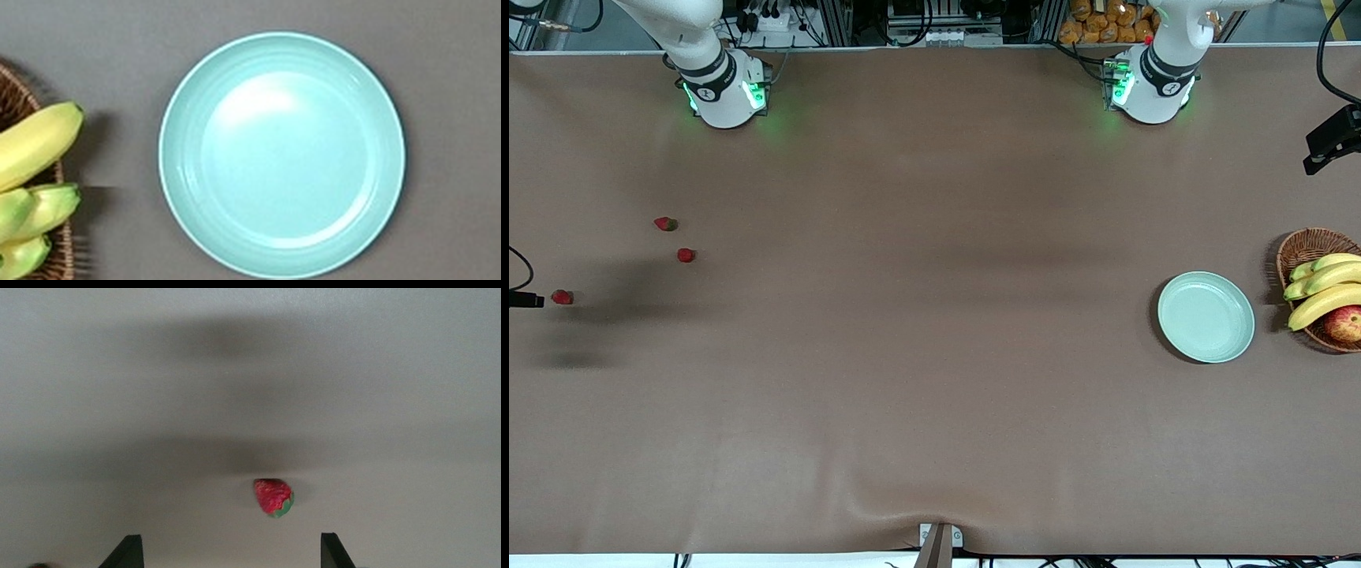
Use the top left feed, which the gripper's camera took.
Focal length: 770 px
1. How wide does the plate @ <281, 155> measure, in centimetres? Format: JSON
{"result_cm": 19.9}
